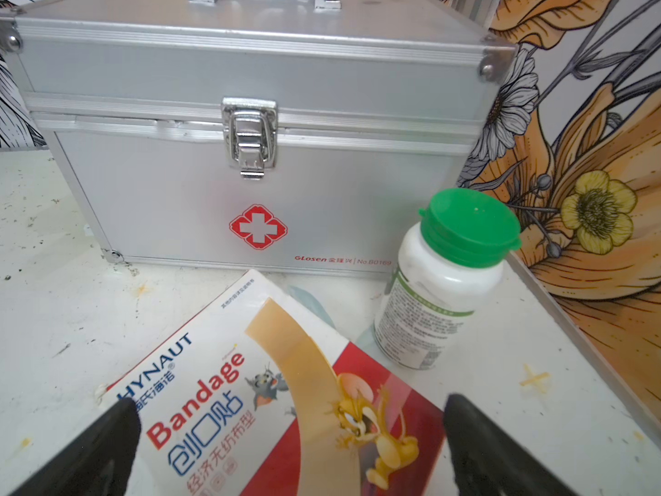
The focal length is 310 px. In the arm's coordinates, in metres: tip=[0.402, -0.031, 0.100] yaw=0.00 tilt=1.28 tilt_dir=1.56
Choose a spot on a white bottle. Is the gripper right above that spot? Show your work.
White bottle: pixel (438, 290)
Going straight down, the gripper lands at: (289, 457)
Gap right in the picture: about 0.072 m
Gap up in the picture: about 0.058 m
Picture right, in the arm's axes = (cos(yaw), sin(yaw)) = (cos(0.00), sin(0.00)) = (1.000, 0.000)
Picture up, in the arm's axes = (-sin(yaw), cos(yaw)) = (0.000, 1.000)
Move = gap right * picture right + gap up * picture up = 0.072 * (1.000, 0.000) + 0.058 * (0.000, 1.000) = (0.072, 0.058) m
Target = tip + move = (0.402, -0.031) + (0.072, 0.058) = (0.474, 0.027) m
Length of the move = sqrt(0.072^2 + 0.058^2) = 0.092 m
Lined up (within 0.02 m)? 0.092 >= 0.02, so no
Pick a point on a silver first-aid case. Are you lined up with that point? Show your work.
Silver first-aid case: pixel (254, 137)
Going straight down, the gripper lands at: (289, 457)
Gap right in the picture: about -0.022 m
Gap up in the picture: about 0.121 m
Picture right, in the arm's axes = (cos(yaw), sin(yaw)) = (cos(0.00), sin(0.00)) = (1.000, 0.000)
Picture up, in the arm's axes = (-sin(yaw), cos(yaw)) = (0.000, 1.000)
Move = gap right * picture right + gap up * picture up = -0.022 * (1.000, 0.000) + 0.121 * (0.000, 1.000) = (-0.022, 0.121) m
Target = tip + move = (0.402, -0.031) + (-0.022, 0.121) = (0.380, 0.090) m
Length of the move = sqrt((-0.022)^2 + 0.121^2) = 0.123 m
Lined up (within 0.02 m)? 0.123 >= 0.02, so no
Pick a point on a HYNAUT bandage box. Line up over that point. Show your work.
HYNAUT bandage box: pixel (263, 398)
Going straight down, the gripper lands at: (289, 457)
Gap right in the picture: about -0.013 m
Gap up in the picture: about 0.022 m
Picture right, in the arm's axes = (cos(yaw), sin(yaw)) = (cos(0.00), sin(0.00)) = (1.000, 0.000)
Picture up, in the arm's axes = (-sin(yaw), cos(yaw)) = (0.000, 1.000)
Move = gap right * picture right + gap up * picture up = -0.013 * (1.000, 0.000) + 0.022 * (0.000, 1.000) = (-0.013, 0.022) m
Target = tip + move = (0.402, -0.031) + (-0.013, 0.022) = (0.389, -0.009) m
Length of the move = sqrt((-0.013)^2 + 0.022^2) = 0.026 m
Lined up before moving (within 0.02 m)? 0.026 >= 0.02, so no
